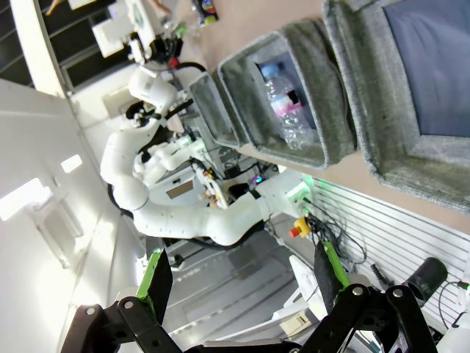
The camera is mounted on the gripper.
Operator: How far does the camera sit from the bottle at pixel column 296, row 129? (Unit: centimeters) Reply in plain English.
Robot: Measured from the camera, the bottle at pixel column 296, row 129 is 48.0 centimeters away.
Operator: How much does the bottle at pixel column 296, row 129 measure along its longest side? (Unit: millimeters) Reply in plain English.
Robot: In the real world, the longest dimension of the bottle at pixel column 296, row 129 is about 173 millimeters.
